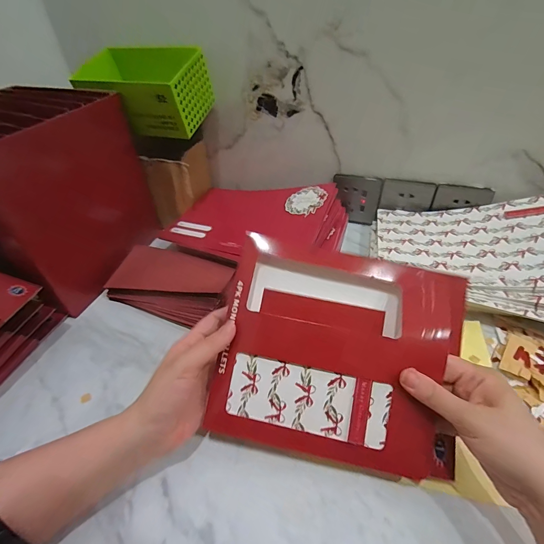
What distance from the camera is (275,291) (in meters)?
0.340

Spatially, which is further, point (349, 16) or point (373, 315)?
point (349, 16)

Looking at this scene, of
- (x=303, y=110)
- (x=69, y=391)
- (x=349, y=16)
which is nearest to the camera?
(x=69, y=391)

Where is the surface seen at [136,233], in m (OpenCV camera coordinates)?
(-0.249, -0.070, 0.589)

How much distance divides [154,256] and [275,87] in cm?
33.4

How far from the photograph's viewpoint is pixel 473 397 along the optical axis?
0.266 metres

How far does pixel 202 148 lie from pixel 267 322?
42.4 centimetres

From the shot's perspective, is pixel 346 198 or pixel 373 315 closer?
pixel 373 315

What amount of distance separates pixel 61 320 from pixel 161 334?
155mm

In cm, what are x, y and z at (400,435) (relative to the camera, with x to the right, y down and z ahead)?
(11.3, 14.4, 28.2)

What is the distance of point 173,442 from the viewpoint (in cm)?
29.1

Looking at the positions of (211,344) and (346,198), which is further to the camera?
(346,198)

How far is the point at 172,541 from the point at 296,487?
11.4 centimetres

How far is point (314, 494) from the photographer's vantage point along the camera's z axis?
0.293 metres

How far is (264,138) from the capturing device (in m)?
0.576

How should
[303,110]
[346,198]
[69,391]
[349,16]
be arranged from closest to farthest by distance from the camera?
[69,391], [349,16], [303,110], [346,198]

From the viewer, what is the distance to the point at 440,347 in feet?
0.944

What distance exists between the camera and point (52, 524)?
0.260m

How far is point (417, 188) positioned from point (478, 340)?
0.268m

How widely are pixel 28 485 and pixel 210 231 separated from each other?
383 mm

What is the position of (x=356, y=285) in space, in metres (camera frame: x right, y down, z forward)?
(0.091, 0.014, 0.346)

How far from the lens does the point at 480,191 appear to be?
518 millimetres

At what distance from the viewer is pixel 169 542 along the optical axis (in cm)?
27.3
